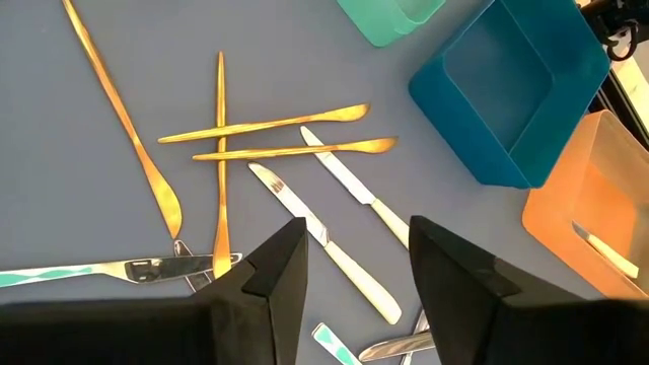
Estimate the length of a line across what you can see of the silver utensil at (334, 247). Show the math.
True span ≈ 21.1 cm
Endpoints: (258, 163), (398, 319)
Span in pixels = √((398 − 258)² + (319 − 163)²) = 210 px
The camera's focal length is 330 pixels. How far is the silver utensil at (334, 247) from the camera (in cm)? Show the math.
Depth = focal length × true span / span in pixels = 330 × 21.1 / 210 = 33.2 cm
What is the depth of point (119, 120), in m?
0.268
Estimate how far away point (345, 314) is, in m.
0.324
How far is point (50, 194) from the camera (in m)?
0.245
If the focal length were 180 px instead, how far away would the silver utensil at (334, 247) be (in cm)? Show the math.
Depth = focal length × true span / span in pixels = 180 × 21.1 / 210 = 18.1 cm
